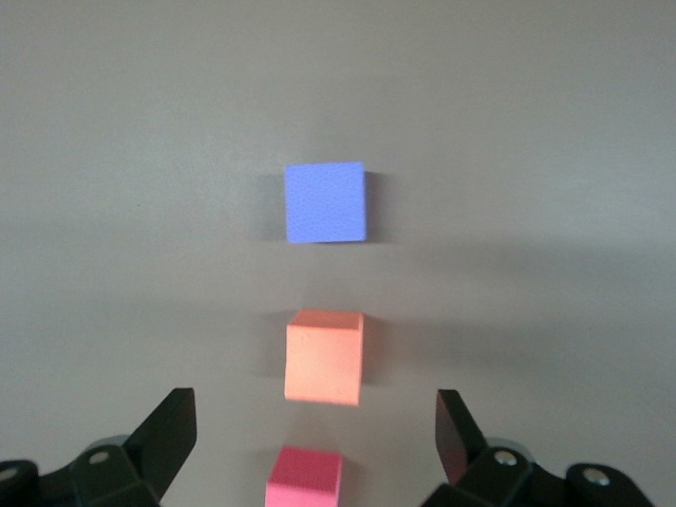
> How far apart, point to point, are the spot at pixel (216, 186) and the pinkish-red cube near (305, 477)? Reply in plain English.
The distance from the spot at pixel (216, 186) to the pinkish-red cube near (305, 477) is 0.278 meters.
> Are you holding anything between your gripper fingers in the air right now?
No, nothing is being held.
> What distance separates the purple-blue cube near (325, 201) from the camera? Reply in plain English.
The distance from the camera to the purple-blue cube near (325, 201) is 0.317 meters.
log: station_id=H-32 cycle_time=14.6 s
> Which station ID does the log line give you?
The station ID is H-32.
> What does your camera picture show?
It shows a blue, an orange and a pinkish-red cube lined up on a grey surface, with black gripper fingers at the lower corners.
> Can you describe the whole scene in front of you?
Three cubes, one blue, one orange and one pinkish-red, sit in a rough column on a plain grey surface. The pinkish-red one is cut off by the bottom edge of the view. My two black gripper fingers show at the lower left and lower right.
